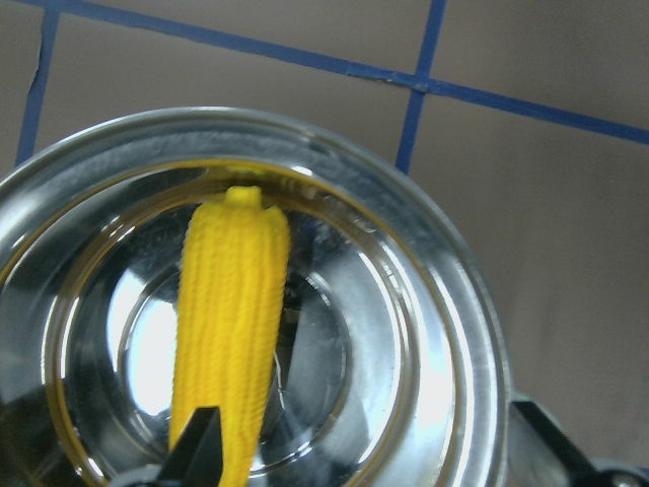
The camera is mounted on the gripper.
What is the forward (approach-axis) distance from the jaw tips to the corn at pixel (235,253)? 6.8 centimetres ahead.
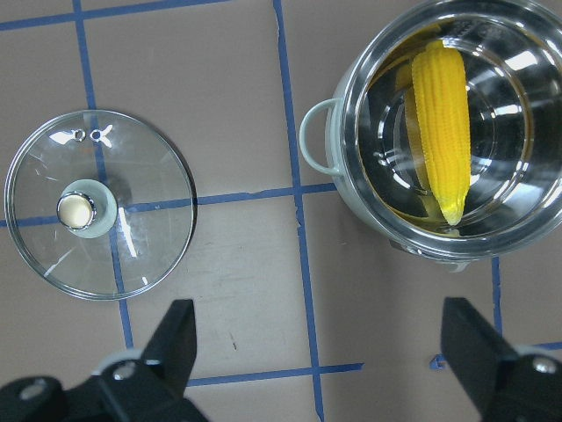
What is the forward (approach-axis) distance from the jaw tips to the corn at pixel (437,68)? 28.6 centimetres ahead.
